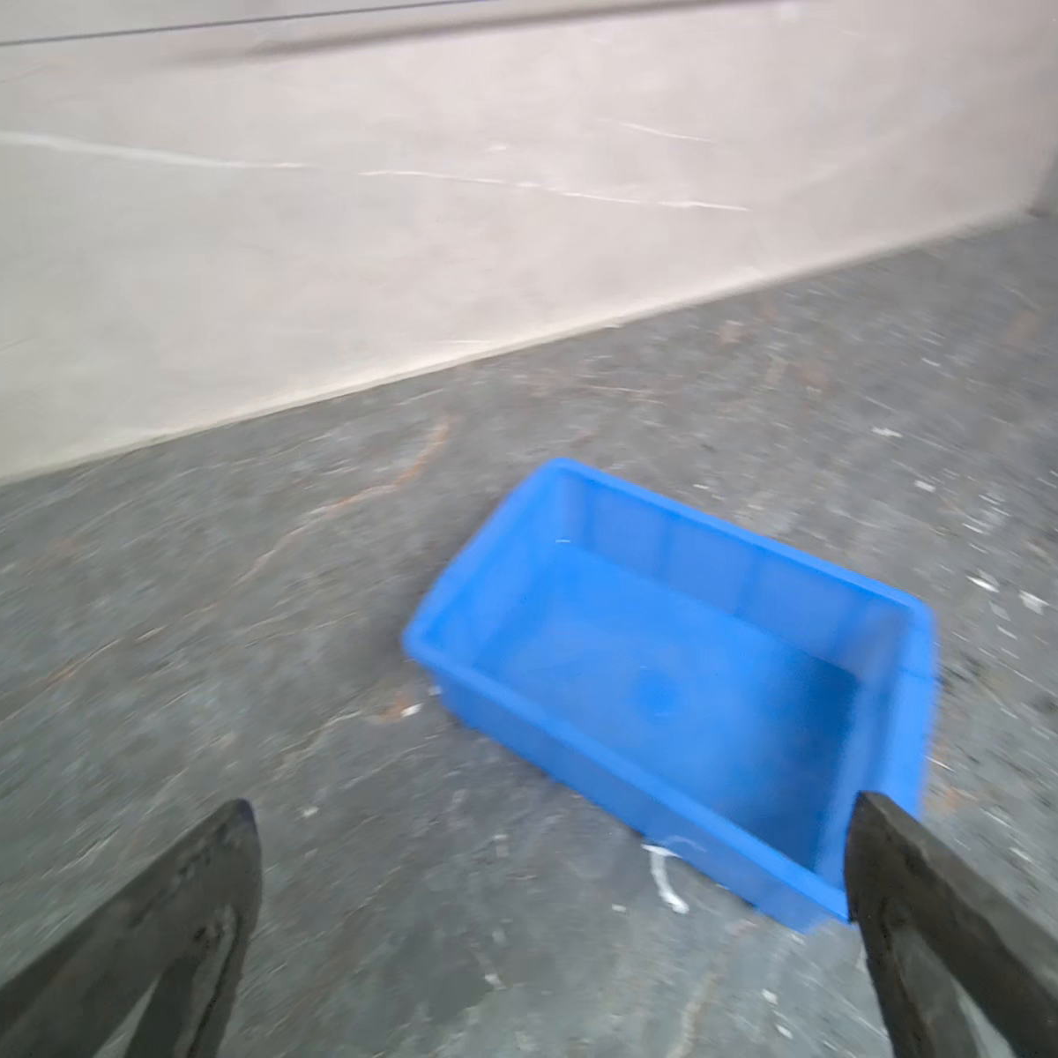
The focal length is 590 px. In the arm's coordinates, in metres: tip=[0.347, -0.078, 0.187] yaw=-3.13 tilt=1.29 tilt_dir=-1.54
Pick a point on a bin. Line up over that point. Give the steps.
Bin: pixel (662, 540)
Where the gripper would land: (579, 1040)
Gap right in the image ≈ 0.054 m
Gap up in the image ≈ 0.189 m
Image right, in the arm's axes = (cos(yaw), sin(yaw)) = (cos(-3.13), sin(-3.13)) = (-1.000, -0.012)
Image up, in the arm's axes = (-sin(yaw), cos(yaw)) = (0.012, -1.000)
Move = gap right · image right + gap up · image up = 0.054 · (-1.000, -0.012) + 0.189 · (0.012, -1.000) = (-0.052, -0.190) m
Goal = tip + move = (0.347, -0.078) + (-0.052, -0.190) = (0.295, -0.268) m
Distance to move = √((-0.052)² + (-0.190)²) = 0.197 m
Lined up before moving (within 0.02 m)? 0.197 ≥ 0.02, so no
